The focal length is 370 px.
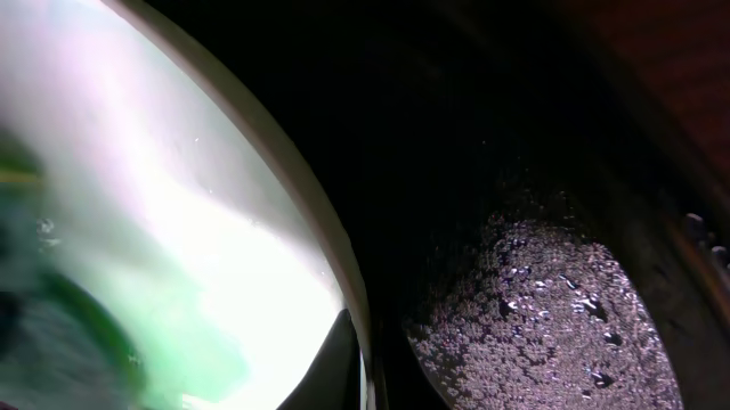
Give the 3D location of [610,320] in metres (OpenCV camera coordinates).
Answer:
(0.057, 0.027, 0.084)

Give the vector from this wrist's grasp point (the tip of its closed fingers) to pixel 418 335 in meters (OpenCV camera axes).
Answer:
(0.016, 0.002, 0.009)

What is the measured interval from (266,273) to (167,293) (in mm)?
44

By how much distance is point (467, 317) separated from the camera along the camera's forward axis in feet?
0.315

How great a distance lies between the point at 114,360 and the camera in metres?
0.149

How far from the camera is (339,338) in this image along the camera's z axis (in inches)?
2.99

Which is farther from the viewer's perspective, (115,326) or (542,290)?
(115,326)

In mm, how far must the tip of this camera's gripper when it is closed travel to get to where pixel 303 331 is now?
27

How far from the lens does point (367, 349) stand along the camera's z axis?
0.076m

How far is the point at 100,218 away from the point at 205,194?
4.4 centimetres

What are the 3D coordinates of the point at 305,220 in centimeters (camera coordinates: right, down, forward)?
(-1.4, 0.4, 9.4)

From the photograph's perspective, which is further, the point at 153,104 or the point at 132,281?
the point at 132,281

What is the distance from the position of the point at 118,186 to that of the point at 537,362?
0.129 m

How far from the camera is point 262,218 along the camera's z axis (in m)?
0.101

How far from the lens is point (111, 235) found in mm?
121

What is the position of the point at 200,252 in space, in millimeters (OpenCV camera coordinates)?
(-50, 15, 114)

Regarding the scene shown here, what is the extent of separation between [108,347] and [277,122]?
127mm

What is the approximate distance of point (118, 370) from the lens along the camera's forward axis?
0.151m

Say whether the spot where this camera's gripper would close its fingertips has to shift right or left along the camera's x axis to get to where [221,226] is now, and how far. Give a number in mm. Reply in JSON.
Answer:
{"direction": "left", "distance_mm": 40}

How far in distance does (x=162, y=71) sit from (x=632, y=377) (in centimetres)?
13.7

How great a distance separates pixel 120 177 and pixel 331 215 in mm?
68

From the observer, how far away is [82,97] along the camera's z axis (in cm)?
10.1

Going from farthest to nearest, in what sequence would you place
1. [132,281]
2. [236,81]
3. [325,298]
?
[132,281], [325,298], [236,81]

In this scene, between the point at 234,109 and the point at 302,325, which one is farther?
the point at 302,325

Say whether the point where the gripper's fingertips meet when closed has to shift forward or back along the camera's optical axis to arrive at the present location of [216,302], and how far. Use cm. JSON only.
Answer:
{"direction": "forward", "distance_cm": 2.8}

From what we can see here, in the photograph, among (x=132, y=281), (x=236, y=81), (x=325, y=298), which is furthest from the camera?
(x=132, y=281)

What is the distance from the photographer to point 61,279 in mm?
137
